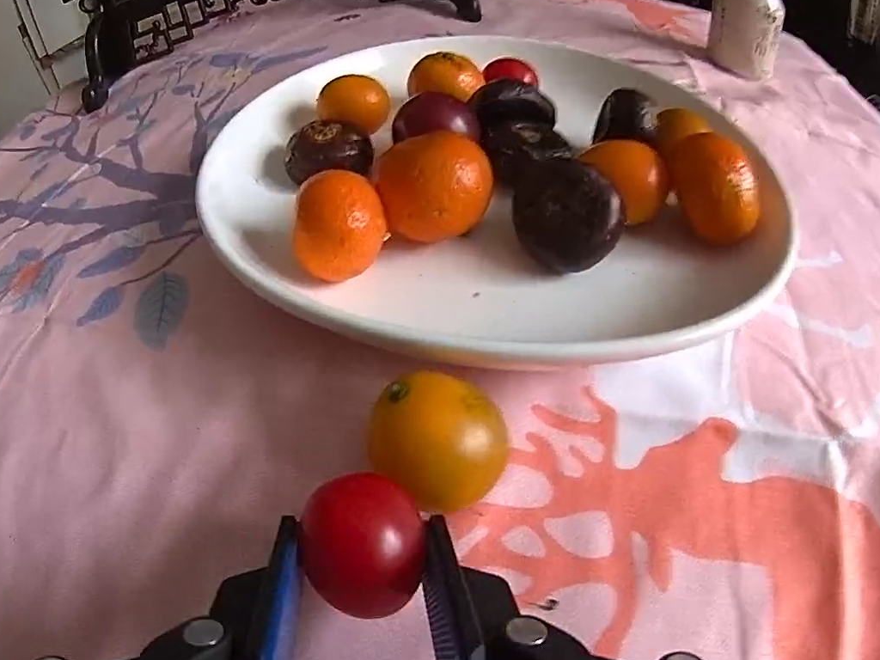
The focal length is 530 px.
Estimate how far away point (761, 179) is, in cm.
16.7
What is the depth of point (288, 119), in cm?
24.6
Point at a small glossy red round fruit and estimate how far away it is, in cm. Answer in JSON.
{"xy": [362, 526], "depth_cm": 10.6}
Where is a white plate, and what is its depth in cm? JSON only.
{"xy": [467, 301], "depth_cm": 17.5}
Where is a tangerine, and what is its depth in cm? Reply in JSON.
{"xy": [433, 180], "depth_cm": 16.7}
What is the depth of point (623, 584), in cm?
12.2
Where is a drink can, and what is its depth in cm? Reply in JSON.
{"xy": [739, 45], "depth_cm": 27.7}
